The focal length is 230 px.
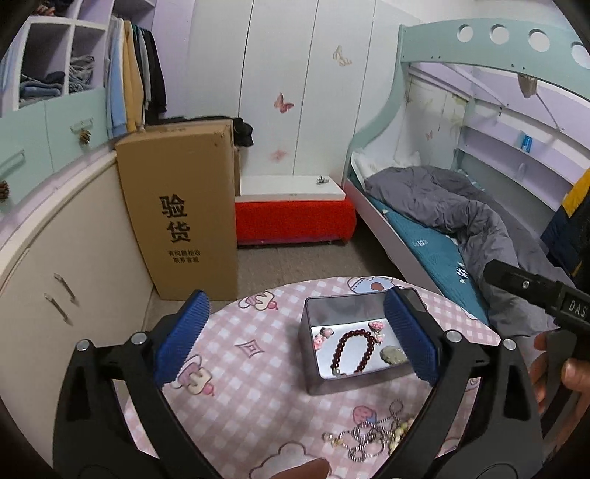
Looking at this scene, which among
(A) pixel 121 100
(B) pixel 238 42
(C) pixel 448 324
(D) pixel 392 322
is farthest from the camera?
(B) pixel 238 42

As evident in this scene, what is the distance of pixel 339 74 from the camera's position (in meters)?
1.220

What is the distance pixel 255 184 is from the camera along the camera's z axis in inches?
54.72

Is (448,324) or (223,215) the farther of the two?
(223,215)

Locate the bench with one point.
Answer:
[240,405]

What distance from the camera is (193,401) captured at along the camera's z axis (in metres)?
0.172

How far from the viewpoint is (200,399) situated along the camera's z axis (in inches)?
6.92

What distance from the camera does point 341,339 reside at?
0.259m

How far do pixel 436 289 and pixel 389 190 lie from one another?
26.37 inches

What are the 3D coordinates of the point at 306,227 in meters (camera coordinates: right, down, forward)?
(0.063, -0.003, 1.410)

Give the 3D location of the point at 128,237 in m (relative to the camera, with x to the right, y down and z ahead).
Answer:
(-0.705, 0.042, 0.764)

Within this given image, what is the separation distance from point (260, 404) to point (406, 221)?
1138 mm

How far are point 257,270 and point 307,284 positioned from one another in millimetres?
1035

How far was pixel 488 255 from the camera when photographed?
2.245ft

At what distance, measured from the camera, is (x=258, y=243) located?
1416 mm

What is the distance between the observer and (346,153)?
155.6cm

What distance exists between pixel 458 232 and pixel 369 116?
978 millimetres

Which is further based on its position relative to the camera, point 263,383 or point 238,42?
point 238,42
